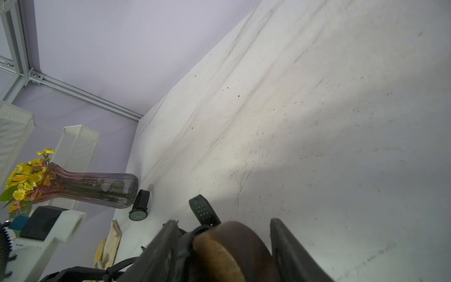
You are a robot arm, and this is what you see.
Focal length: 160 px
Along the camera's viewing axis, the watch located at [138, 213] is 390 mm out.
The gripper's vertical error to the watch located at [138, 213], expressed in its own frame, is 241 mm down.
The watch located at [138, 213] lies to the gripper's left.
